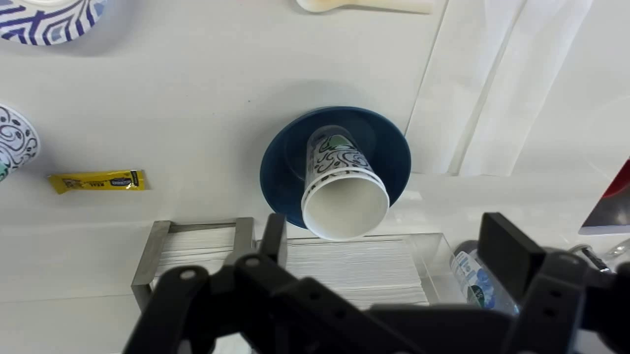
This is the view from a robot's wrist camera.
**Question:** From the camera's point of view, is the cups at column 344, row 206 or the bowl at column 389, row 142 farther away?
**Answer:** the bowl

**Question:** At what distance from the camera does the spot at pixel column 375, row 151 appear? No need to be exact.
**Answer:** 48 cm

**Question:** So how far away from us is the spot at pixel column 399, row 234 in this picture? No need to be exact.
**Answer:** 59 cm

**Question:** distance from camera to the spot at pixel column 581, row 232? No need to be exact.
**Answer:** 64 cm

**Question:** So how far away from us is the spot at pixel column 1, row 172 in this picture? No need to be exact.
**Answer:** 37 cm

**Question:** what is distance of the spot at pixel column 599, row 283 to the camera
No need to be exact.
**Answer:** 11 cm

**Question:** What is the depth value of the spot at pixel column 324, row 140? No need to be exact.
**Answer:** 41 cm

**Question:** How far is the bowl at column 389, row 142 located from the cups at column 344, row 206? No need to be exact.
**Answer:** 11 cm

